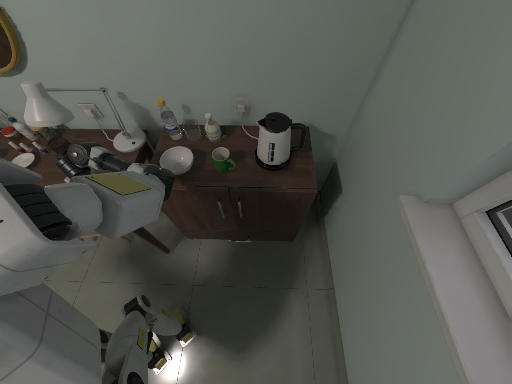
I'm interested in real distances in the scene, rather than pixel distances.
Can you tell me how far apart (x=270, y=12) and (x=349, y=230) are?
1.05 m

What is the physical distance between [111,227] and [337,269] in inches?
49.81

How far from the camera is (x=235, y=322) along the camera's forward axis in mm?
1355

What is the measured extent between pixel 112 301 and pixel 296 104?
1.72 m

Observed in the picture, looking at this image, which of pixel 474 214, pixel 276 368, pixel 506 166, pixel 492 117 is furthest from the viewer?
pixel 276 368

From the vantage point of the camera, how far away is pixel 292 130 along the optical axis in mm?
1124

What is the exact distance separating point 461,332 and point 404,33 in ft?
3.01

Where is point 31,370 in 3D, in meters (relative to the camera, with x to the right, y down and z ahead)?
(-0.372, 0.296, 0.345)

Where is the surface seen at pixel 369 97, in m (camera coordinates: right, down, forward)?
(0.527, -0.439, 0.965)

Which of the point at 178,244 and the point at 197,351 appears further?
the point at 178,244

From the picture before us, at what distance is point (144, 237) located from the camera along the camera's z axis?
1.23 meters

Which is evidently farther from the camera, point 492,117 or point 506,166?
point 506,166

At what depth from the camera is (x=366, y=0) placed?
0.69m

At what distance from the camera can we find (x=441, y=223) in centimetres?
60.0

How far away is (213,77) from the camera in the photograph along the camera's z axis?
932mm

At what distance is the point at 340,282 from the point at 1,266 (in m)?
1.38

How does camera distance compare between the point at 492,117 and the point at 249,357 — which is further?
the point at 249,357

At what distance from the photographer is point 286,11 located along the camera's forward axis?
2.371 ft

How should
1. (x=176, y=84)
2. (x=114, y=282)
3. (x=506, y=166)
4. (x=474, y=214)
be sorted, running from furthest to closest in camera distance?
(x=114, y=282), (x=176, y=84), (x=474, y=214), (x=506, y=166)

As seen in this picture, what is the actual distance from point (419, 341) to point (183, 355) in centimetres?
125.9

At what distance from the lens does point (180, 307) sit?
1381mm

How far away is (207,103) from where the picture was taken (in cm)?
104.8

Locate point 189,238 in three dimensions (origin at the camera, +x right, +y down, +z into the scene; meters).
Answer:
(-0.497, 0.348, 1.555)
